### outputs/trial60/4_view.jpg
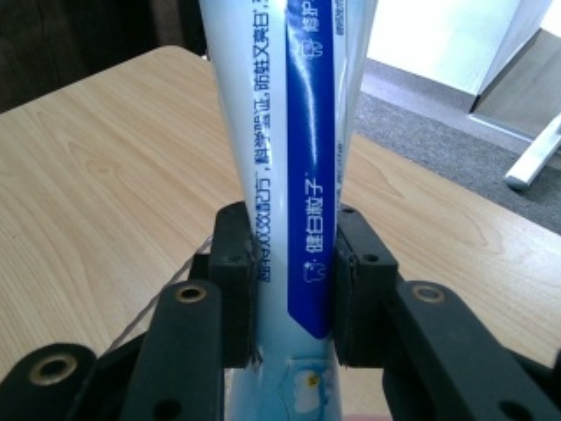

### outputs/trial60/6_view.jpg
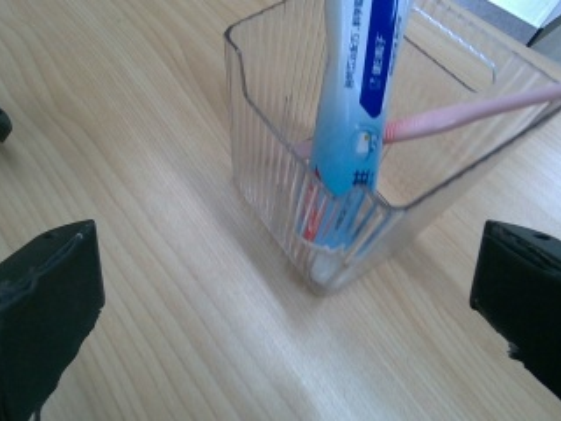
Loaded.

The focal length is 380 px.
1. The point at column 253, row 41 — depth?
6.9 in
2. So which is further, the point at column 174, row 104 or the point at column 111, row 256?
the point at column 174, row 104
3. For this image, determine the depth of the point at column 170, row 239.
8.8 in
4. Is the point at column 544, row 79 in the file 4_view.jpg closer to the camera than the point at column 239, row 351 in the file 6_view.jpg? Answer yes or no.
no
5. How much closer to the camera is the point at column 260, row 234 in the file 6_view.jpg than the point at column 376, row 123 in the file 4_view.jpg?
46.6 in
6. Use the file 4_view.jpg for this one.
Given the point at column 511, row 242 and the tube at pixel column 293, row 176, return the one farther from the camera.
the point at column 511, row 242
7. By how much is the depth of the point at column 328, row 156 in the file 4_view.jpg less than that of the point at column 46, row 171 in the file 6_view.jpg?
6.2 in
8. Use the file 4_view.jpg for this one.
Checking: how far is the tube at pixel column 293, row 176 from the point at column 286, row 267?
0.8 in
